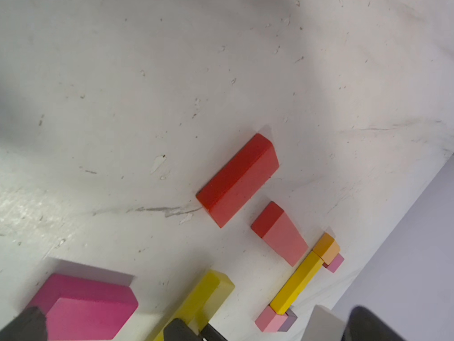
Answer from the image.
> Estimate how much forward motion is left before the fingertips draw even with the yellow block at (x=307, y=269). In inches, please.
9.1 inches
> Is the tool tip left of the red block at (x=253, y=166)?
yes
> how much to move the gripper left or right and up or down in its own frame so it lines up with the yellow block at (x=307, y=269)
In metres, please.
0.142 metres to the right, 0.223 metres down
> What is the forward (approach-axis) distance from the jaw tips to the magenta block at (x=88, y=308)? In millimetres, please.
49 millimetres
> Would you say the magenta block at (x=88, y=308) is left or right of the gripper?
left
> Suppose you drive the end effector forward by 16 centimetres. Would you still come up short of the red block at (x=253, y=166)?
no
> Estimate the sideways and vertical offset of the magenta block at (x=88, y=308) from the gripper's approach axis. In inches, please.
2.4 inches to the left, 2.3 inches down
